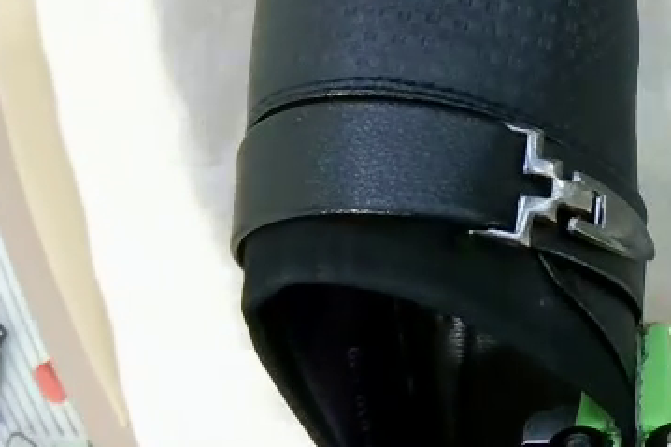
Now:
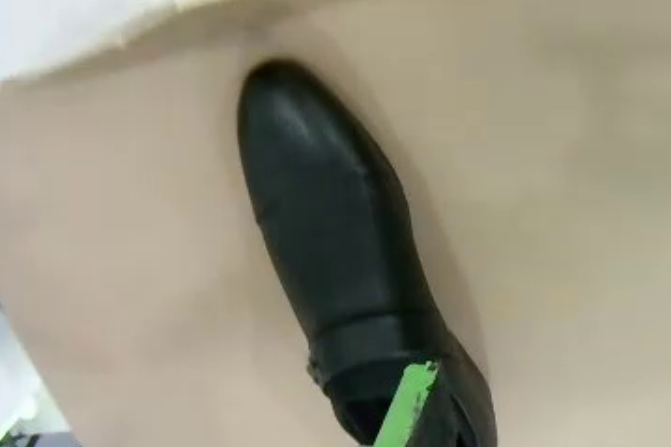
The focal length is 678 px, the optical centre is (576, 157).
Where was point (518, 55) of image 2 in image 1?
out of view
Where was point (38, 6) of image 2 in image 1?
[179, 419]
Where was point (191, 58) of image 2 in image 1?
hidden
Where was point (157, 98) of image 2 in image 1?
hidden
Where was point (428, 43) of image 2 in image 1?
hidden
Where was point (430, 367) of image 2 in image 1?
on the gripper
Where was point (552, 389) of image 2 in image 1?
out of view
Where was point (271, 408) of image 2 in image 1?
out of view
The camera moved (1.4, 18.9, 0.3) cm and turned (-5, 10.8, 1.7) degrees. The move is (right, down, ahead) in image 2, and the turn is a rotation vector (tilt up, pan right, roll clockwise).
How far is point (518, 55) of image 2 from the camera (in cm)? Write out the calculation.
Match in image 1: out of view, so can't triangulate
Depth ≈ 36.7 cm
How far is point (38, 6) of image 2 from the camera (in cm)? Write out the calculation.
Match in image 1: (179, 419)
Lens distortion: too large to triangulate
Depth ≈ 24.8 cm
